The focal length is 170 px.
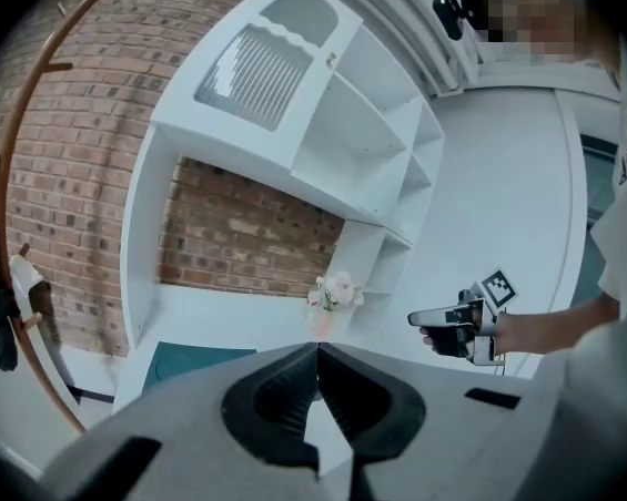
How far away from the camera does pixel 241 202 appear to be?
59.9 cm

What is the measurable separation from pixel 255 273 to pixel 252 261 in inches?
2.35

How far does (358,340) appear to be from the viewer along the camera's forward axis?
0.808m

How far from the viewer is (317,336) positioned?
2.067 ft

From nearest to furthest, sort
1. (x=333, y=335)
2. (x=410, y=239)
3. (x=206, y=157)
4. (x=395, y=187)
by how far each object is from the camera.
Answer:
(x=206, y=157)
(x=395, y=187)
(x=333, y=335)
(x=410, y=239)

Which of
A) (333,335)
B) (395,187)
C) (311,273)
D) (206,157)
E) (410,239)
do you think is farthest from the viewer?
(311,273)

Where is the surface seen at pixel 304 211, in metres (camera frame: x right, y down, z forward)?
(-0.040, -0.177, 0.744)

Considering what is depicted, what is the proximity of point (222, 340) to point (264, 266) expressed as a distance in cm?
35.4

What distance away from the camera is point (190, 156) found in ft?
1.352

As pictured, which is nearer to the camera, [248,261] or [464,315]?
[464,315]

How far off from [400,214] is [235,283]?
0.869 meters

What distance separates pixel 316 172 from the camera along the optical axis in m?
0.640

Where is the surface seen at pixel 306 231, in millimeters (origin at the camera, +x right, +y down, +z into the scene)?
(-31, -91, 781)

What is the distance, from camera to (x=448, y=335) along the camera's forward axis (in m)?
0.223

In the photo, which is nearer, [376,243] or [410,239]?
[376,243]

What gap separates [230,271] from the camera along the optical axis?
25.46 inches

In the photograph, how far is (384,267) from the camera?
0.847 metres

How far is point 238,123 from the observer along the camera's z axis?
0.863ft

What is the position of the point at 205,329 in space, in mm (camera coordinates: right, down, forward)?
(-351, 253, 455)

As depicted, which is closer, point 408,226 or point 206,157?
point 206,157

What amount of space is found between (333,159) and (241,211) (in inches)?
16.88

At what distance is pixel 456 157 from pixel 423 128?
0.472 metres

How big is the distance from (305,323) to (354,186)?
650 millimetres
